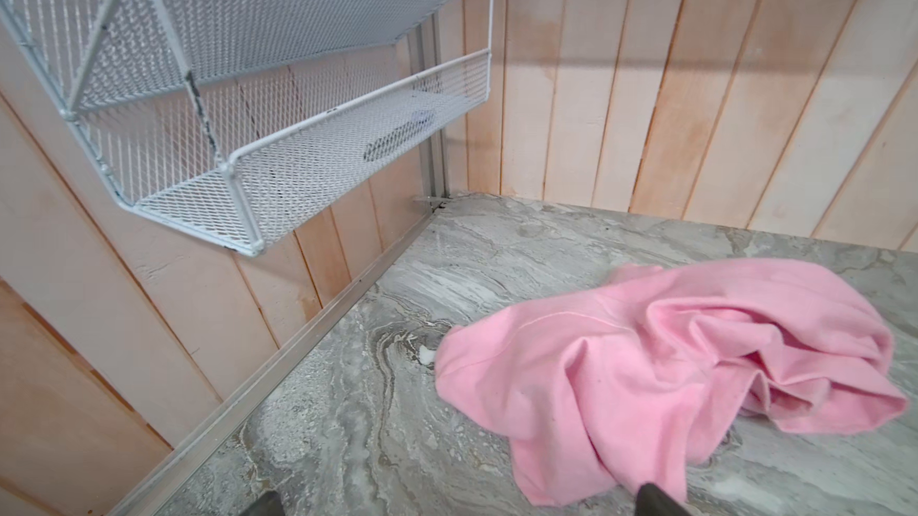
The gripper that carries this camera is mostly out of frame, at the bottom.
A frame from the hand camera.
(1) Tell me whether the light pink cloth near (614,377) is left or right of the end effector.
A: left B: right
Solution: B: right
(2) 7 centimetres forward along the gripper axis — would that still leave it short of the light pink cloth near (614,377)?
A: No B: Yes
Solution: B: Yes
